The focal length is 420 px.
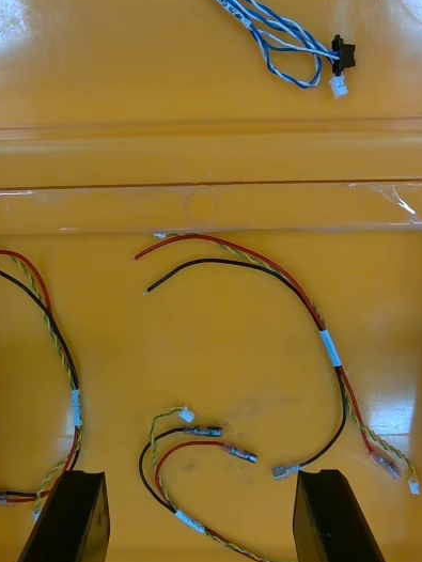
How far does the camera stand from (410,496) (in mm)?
264

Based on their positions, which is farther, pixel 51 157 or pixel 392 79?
pixel 392 79

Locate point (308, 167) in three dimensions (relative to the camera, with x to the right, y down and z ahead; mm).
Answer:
(31, -36, 135)

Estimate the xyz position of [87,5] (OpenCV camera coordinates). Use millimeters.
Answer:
(-52, -115, 173)

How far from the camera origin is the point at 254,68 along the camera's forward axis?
182 millimetres

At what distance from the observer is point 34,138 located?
7.47 inches

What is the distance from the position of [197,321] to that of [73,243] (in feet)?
0.24

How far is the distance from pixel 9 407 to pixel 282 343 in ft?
0.53

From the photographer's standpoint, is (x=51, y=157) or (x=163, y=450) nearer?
(x=51, y=157)

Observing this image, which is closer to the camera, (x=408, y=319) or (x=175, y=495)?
(x=408, y=319)

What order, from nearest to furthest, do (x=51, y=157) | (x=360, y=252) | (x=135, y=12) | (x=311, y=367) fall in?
(x=51, y=157) < (x=135, y=12) < (x=360, y=252) < (x=311, y=367)

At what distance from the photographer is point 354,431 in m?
0.25

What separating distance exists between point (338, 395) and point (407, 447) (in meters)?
0.06

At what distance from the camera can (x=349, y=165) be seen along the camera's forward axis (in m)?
0.14

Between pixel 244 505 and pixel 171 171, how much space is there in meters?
0.22

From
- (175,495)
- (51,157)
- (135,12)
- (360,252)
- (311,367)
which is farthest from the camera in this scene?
(175,495)

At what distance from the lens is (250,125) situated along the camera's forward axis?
0.19m

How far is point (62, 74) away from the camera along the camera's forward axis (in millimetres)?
182

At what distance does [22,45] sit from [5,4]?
16 mm

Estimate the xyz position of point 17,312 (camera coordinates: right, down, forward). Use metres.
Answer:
(-0.103, 0.017, 0.221)

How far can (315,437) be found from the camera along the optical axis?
248 millimetres

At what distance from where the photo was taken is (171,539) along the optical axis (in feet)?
0.91

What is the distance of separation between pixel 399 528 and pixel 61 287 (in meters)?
0.26
